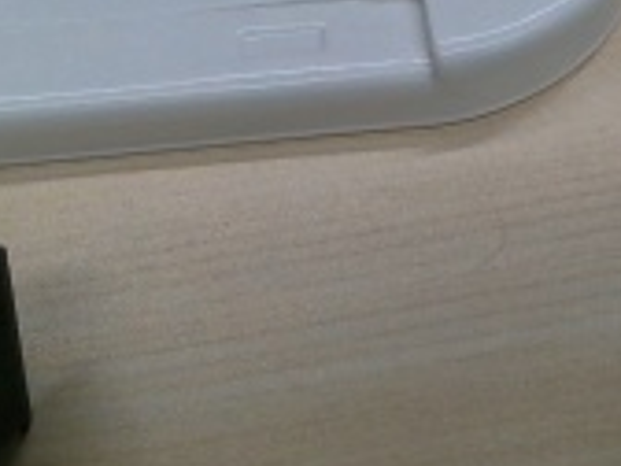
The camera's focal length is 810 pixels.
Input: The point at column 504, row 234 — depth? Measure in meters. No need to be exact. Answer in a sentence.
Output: Looking through the camera, the point at column 504, row 234 is about 0.11 m away.
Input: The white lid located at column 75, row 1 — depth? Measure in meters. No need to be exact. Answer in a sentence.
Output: Looking through the camera, the white lid located at column 75, row 1 is about 0.12 m away.
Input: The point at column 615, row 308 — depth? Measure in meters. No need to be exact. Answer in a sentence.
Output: Looking through the camera, the point at column 615, row 308 is about 0.11 m away.
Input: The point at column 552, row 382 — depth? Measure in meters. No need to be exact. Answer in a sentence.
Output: Looking through the camera, the point at column 552, row 382 is about 0.10 m away.
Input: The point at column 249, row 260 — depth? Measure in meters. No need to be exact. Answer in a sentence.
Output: Looking through the camera, the point at column 249, row 260 is about 0.11 m away.
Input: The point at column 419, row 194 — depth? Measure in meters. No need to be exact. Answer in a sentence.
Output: Looking through the camera, the point at column 419, row 194 is about 0.11 m away.
